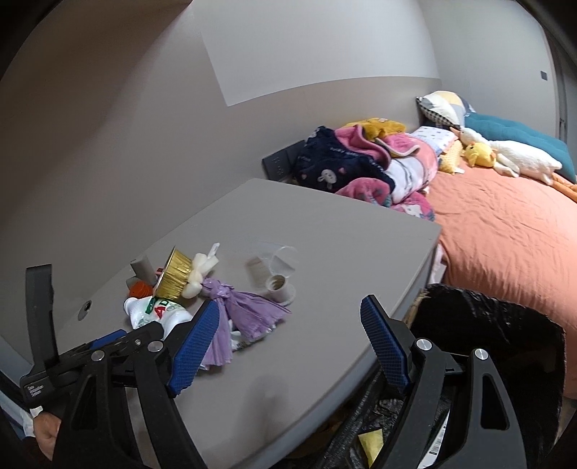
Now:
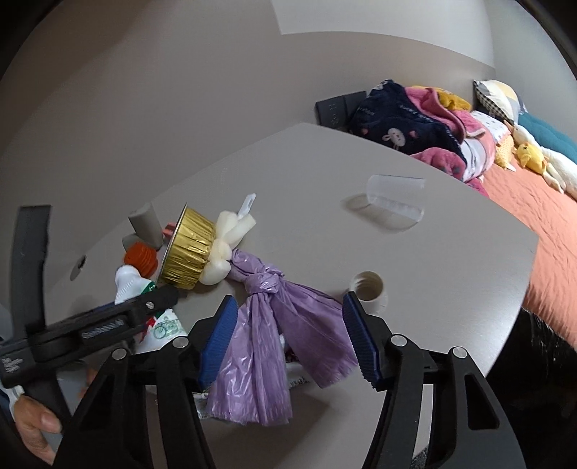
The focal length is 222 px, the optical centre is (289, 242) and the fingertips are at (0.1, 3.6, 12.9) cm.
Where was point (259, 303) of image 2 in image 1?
[217, 303]
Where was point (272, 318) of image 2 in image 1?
[224, 310]
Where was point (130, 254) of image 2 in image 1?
[133, 290]
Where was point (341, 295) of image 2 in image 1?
[265, 293]
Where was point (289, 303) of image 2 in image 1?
[235, 302]
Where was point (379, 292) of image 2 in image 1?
[282, 285]
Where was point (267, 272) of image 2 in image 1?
[221, 286]
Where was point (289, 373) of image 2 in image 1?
[234, 338]
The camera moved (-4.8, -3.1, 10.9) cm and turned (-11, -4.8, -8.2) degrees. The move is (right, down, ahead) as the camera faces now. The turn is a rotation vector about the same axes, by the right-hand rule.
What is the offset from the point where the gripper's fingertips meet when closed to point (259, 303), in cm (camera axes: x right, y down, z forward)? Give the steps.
In image 1: (217, 303)
Lens distortion: small
Without the rotation = (217, 303) rotated by (11, 4.8, 8.2) degrees = (234, 249)
Disparity in y = 249 - 303 = -54 px
Pixels from centre = 249 - 242 = 7 px
Depth = (focal length * move down - pixels from centre * move ahead) / disparity = (222 * (-3.1) - 7 * 10.9) / (-54) = (-688.2 - 76.3) / (-54) = -764.5 / (-54) = 14.2 cm
Right of the camera = (x - centre x) * depth / focal length = (259 - 289) * 14.2 / 222 = -1.9 cm
Down from the camera = (y - centre y) * depth / focal length = (303 - 242) * 14.2 / 222 = 3.9 cm
Offset = (right, down, depth) - fingertips = (-1.9, 3.9, 14.2) - (0.1, 3.6, 12.9) = (-2.0, 0.3, 1.3) cm
Between the fingers? maybe
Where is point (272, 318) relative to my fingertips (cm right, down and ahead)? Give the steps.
In image 1: (224, 310)
Lens distortion: small
Without the rotation = (224, 310) rotated by (11, 4.8, 8.2) degrees = (240, 257)
Disparity in y = 257 - 318 = -61 px
Pixels from centre = 257 - 242 = 15 px
Depth = (focal length * move down - pixels from centre * move ahead) / disparity = (222 * (-3.1) - 15 * 10.9) / (-61) = (-688.2 - 163.5) / (-61) = -851.7 / (-61) = 14.0 cm
Right of the camera: about -1.1 cm
Down from the camera: about 5.0 cm
Offset = (right, down, depth) - fingertips = (-1.1, 5.0, 14.0) - (0.1, 3.6, 12.9) = (-1.2, 1.4, 1.1) cm
Between the fingers? maybe
